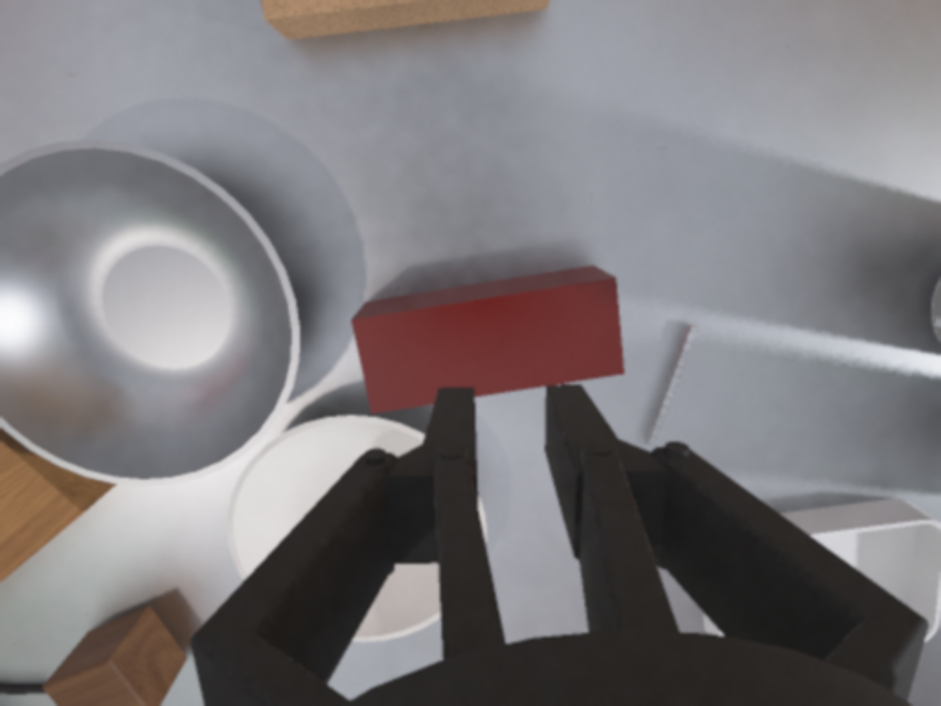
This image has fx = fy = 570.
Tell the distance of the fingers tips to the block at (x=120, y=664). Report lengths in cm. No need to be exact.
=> Roughly 25 cm
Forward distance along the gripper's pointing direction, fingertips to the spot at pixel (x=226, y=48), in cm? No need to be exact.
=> Roughly 12 cm
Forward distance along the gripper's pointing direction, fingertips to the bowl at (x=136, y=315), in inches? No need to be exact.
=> Roughly 4 in
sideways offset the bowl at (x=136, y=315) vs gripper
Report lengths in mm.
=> Left by 162 mm
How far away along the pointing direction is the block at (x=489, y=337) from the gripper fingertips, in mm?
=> Roughly 78 mm
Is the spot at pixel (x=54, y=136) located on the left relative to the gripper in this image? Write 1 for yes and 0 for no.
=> 1
